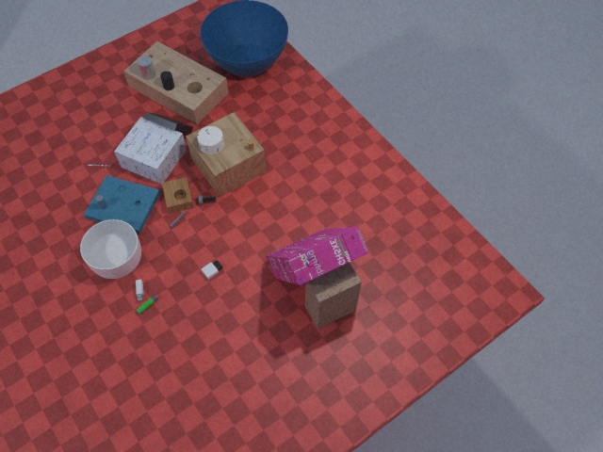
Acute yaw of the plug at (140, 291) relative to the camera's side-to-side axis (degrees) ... 79
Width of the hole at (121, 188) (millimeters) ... 17
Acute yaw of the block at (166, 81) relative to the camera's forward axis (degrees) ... 56
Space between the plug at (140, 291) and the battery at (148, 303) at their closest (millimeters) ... 6
